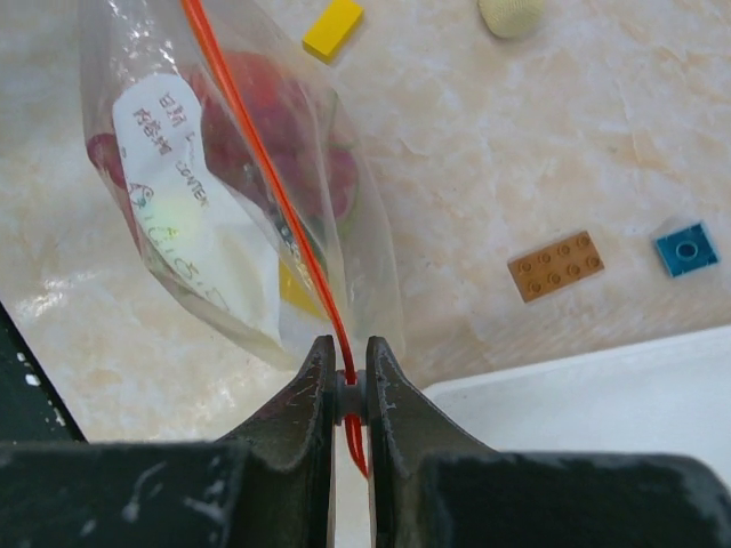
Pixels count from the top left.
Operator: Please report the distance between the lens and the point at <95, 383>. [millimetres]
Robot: 344 millimetres
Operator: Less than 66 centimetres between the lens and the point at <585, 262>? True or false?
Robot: true
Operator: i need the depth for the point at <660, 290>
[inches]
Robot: 14.5 inches
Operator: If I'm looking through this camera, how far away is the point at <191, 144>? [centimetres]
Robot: 18.0 centimetres
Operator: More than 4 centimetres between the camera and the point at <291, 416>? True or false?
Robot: true
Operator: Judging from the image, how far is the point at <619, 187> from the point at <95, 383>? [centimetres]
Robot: 41.3 centimetres
